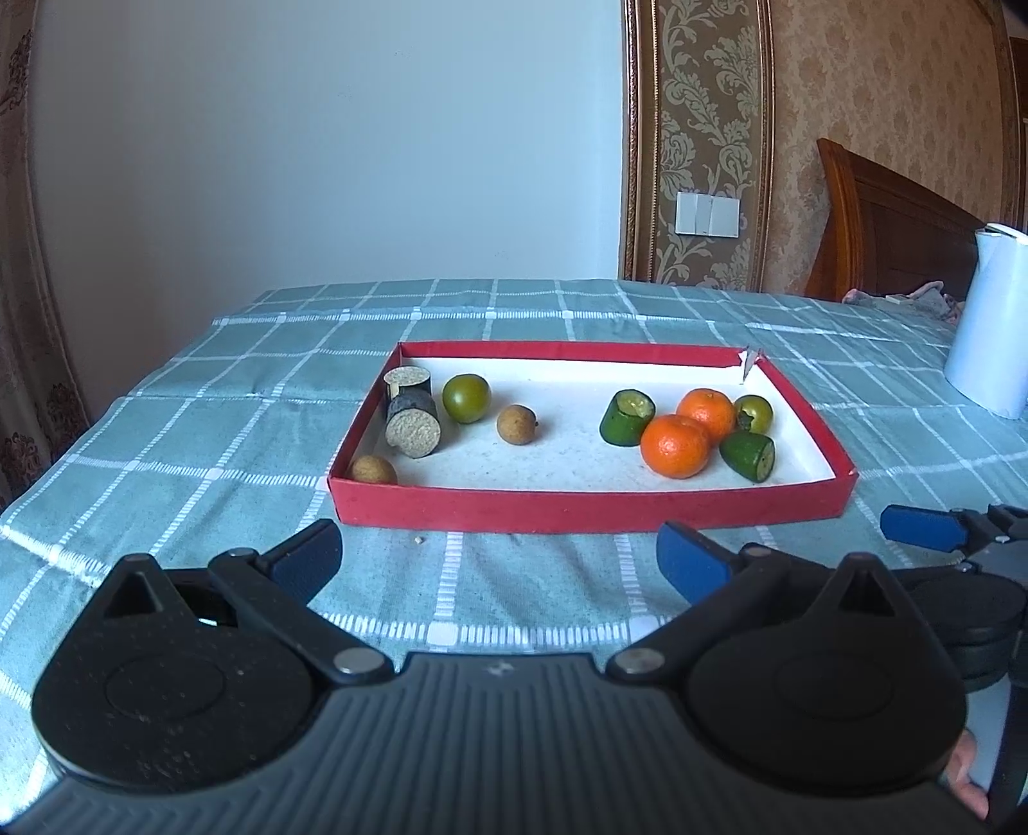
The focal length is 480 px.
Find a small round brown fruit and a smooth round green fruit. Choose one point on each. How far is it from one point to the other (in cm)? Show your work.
Small round brown fruit: pixel (515, 424), depth ≈ 30.4 cm
Smooth round green fruit: pixel (466, 395), depth ≈ 32.5 cm
Gap across the image ≈ 3.8 cm
Depth gap = 32.5 − 30.4 = 2.1 cm
Distance = √(gap across the image² + depth gap²) = √(3.8² + 2.1²) = 4.3 cm
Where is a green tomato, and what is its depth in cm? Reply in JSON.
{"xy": [755, 415], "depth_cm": 30.3}
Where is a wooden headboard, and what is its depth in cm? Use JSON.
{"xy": [894, 236], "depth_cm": 97.7}
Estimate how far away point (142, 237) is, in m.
0.698
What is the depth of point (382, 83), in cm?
69.7
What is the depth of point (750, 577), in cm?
8.1
